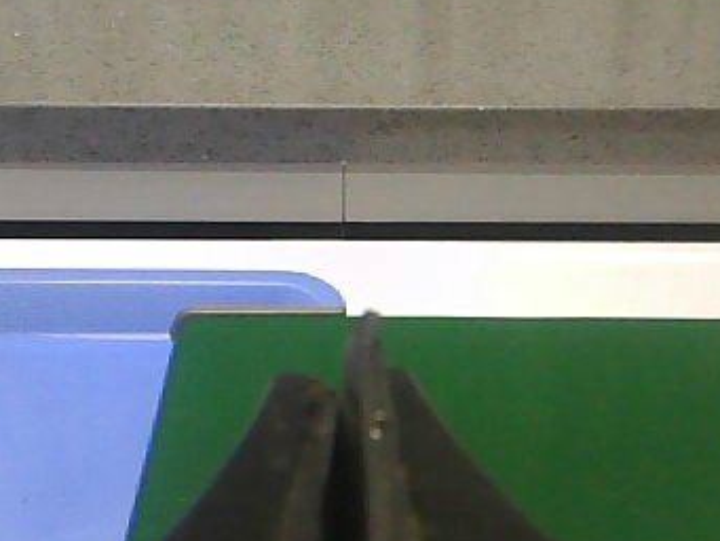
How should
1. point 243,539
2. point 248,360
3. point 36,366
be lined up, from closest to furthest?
point 243,539, point 248,360, point 36,366

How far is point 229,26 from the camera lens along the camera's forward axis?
0.69m

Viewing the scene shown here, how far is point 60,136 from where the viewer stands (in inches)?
23.57

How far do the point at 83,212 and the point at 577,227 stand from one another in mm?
305

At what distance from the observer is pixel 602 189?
2.066 feet

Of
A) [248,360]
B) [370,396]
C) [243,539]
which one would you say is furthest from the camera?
[248,360]

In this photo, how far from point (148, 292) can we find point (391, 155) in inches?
6.52

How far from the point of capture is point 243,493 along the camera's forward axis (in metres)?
0.09

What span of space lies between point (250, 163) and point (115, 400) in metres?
0.17

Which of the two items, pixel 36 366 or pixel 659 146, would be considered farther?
pixel 659 146

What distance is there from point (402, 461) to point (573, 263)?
557 millimetres

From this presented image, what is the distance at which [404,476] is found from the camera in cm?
8.8

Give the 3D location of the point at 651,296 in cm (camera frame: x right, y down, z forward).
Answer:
(16.7, 1.5, 60.6)

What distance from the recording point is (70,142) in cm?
60.1

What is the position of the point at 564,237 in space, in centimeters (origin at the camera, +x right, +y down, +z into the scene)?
(12.7, -2.1, 65.1)

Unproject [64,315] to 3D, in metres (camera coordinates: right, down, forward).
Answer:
(-0.158, 0.024, 0.556)

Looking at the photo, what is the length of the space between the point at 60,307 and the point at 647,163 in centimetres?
34.6

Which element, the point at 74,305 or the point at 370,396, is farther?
the point at 74,305

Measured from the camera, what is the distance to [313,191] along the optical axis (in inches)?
24.76

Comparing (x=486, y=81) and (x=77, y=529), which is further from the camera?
(x=486, y=81)

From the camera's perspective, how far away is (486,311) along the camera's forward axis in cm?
59.2

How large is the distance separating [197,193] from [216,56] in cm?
9.2

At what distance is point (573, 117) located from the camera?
0.60 m
